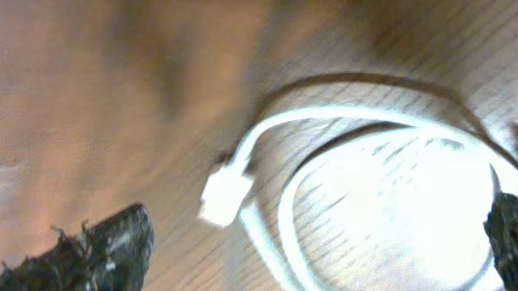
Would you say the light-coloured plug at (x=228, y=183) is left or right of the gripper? Left
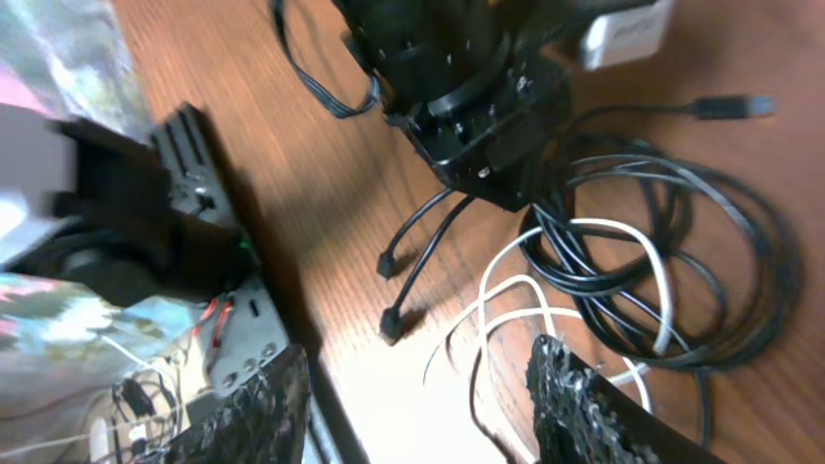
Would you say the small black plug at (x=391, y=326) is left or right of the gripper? Left
